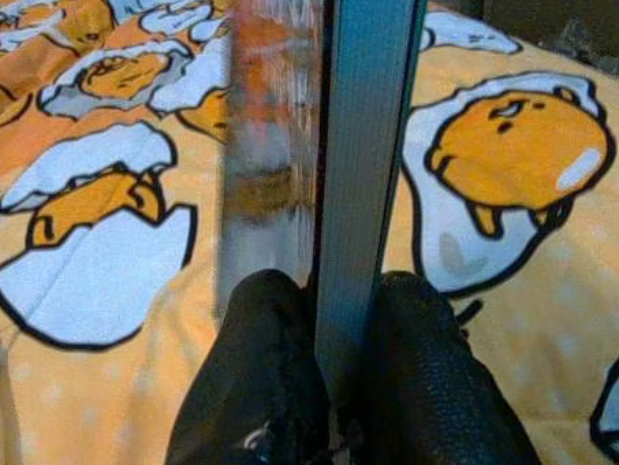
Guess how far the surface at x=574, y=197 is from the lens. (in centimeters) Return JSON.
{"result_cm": 34.8}

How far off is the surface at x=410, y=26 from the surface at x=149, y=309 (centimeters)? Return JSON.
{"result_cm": 28.4}

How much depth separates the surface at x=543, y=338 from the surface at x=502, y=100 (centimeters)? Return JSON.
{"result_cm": 15.5}

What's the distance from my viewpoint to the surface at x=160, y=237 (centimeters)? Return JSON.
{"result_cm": 37.0}

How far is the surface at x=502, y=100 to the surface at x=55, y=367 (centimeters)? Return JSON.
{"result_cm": 36.7}

